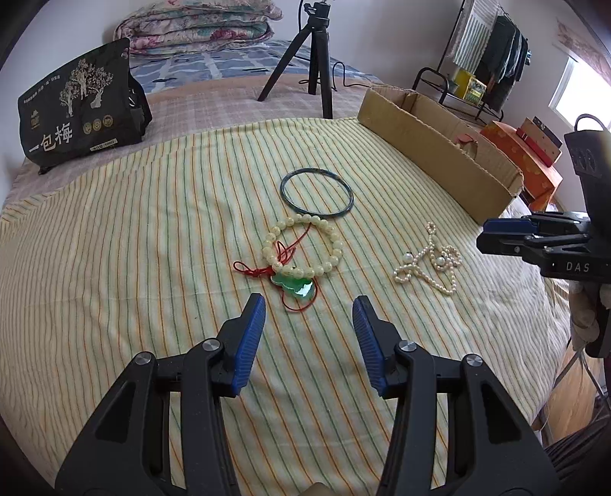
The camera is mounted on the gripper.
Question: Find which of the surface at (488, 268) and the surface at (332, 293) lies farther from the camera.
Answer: The surface at (488, 268).

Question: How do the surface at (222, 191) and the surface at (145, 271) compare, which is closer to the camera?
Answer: The surface at (145, 271).

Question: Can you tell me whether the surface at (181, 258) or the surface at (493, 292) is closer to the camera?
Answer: The surface at (181, 258).

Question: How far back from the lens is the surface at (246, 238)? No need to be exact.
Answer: Approx. 0.18 m.

